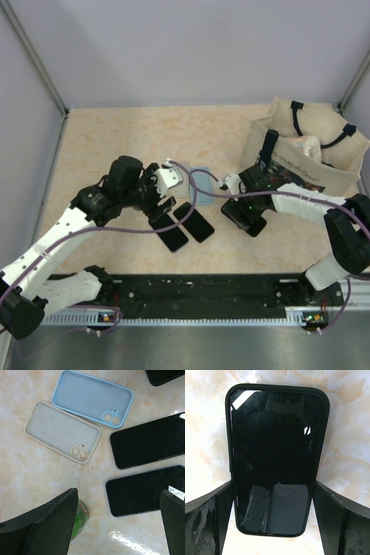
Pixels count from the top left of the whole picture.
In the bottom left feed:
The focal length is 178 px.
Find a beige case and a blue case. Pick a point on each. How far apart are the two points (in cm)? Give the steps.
Beige case: pixel (62, 430), depth ≈ 34.9 cm
Blue case: pixel (91, 397), depth ≈ 33.6 cm
Difference across the image ≈ 8.6 cm
Depth difference = 34.9 - 33.6 = 1.3 cm
Distance = sqrt(difference across the image^2 + depth difference^2) = sqrt(8.6^2 + 1.3^2) = 8.7 cm
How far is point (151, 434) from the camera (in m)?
0.313
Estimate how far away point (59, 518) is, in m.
0.106
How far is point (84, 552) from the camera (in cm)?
34.6
